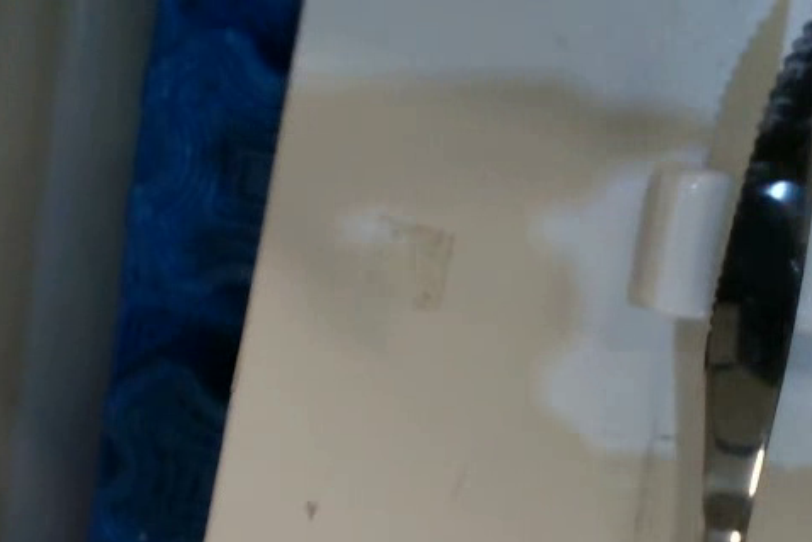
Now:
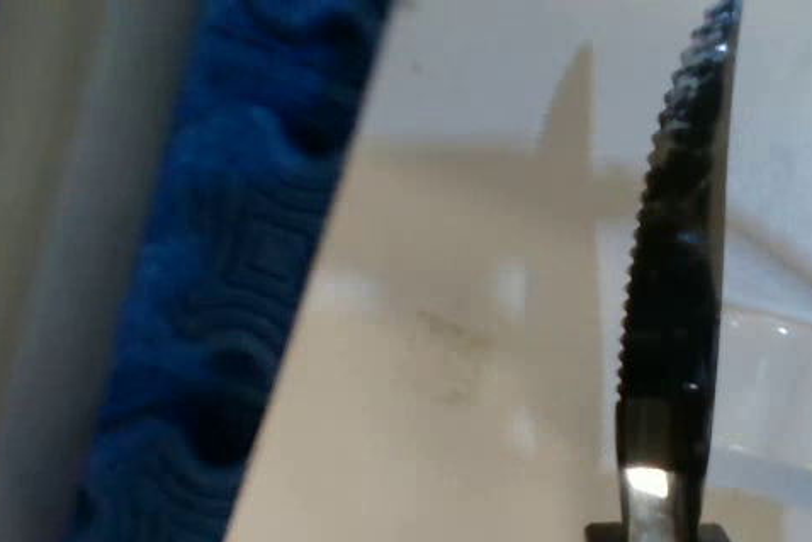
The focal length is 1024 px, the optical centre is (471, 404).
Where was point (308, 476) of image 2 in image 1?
[290, 397]
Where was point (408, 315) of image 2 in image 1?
[371, 221]
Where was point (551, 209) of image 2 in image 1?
[505, 94]
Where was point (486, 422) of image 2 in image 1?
[462, 325]
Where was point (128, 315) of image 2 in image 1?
[128, 259]
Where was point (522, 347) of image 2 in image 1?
[490, 244]
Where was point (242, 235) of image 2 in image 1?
[229, 166]
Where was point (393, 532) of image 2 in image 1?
[381, 445]
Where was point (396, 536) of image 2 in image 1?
[384, 448]
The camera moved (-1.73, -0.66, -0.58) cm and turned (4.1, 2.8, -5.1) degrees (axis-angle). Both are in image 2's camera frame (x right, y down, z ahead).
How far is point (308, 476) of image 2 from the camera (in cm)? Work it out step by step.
Same point in image 1: (290, 397)
Lens distortion: small
Corrected for the turn = (290, 397) rotated by (-4.1, -2.8, 5.1) degrees = (236, 452)
Disparity in x = 236 - 308 = -72 px
Pixels from centre = 236 - 471 = -235 px
Depth = (focal length · move right - pixels from centre · move ahead) / disparity = (1024 · (-1.73) - (-235) · (-0.58)) / (-72) = (-1771.52 - 136.3) / (-72) = -1907.82 / (-72) = 26.5 cm
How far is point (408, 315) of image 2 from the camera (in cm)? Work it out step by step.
Same point in image 1: (371, 221)
Lens distortion: small
Corrected for the turn = (371, 221) rotated by (-4.1, -2.8, 5.1) degrees = (335, 285)
Disparity in x = 335 - 408 = -73 px
Pixels from centre = 335 - 471 = -136 px
Depth = (focal length · move right - pixels from centre · move ahead) / disparity = (1024 · (-1.73) - (-136) · (-0.58)) / (-73) = (-1771.52 - 78.88) / (-73) = -1850.4 / (-73) = 25.3 cm
